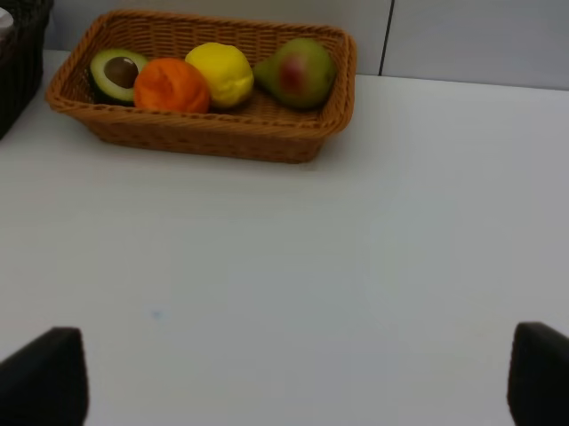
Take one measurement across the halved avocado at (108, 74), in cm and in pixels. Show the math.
Real span ~ 4.6 cm
Edges: (89, 68), (133, 83)
Apparent span = sqrt((133 - 89)**2 + (83 - 68)**2) = 46 px
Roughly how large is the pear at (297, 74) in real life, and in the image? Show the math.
Real span ~ 7.1 cm
Edges: (279, 49), (320, 105)
Apparent span = sqrt((320 - 279)**2 + (105 - 49)**2) = 69 px
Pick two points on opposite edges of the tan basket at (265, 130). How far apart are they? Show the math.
Real span ~ 28.5 cm
Edges: (57, 73), (353, 98)
Apparent span = sqrt((353 - 57)**2 + (98 - 73)**2) = 297 px
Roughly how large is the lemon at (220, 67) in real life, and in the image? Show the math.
Real span ~ 6.8 cm
Edges: (206, 43), (241, 101)
Apparent span = sqrt((241 - 206)**2 + (101 - 43)**2) = 68 px
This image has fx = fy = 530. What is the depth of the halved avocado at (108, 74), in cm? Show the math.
Distance = focal length * real span / apparent span = 530 * 4.6 / 46 = 53.0 cm
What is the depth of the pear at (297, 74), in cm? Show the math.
Distance = focal length * real span / apparent span = 530 * 7.1 / 69 = 54.5 cm
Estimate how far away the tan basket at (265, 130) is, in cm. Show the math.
Distance = focal length * real span / apparent span = 530 * 28.5 / 297 = 50.9 cm
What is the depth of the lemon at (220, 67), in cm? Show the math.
Distance = focal length * real span / apparent span = 530 * 6.8 / 68 = 53.0 cm
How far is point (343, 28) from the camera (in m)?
0.615
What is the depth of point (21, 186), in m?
0.506
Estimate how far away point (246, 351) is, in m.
0.386
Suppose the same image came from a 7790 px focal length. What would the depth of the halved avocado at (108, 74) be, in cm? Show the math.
Distance = focal length * real span / apparent span = 7790 * 4.6 / 46 = 779.0 cm
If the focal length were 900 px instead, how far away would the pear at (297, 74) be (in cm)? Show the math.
Distance = focal length * real span / apparent span = 900 * 7.1 / 69 = 92.6 cm
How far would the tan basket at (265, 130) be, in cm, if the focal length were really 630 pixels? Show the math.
Distance = focal length * real span / apparent span = 630 * 28.5 / 297 = 60.5 cm
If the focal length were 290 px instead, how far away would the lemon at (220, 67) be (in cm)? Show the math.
Distance = focal length * real span / apparent span = 290 * 6.8 / 68 = 29.0 cm
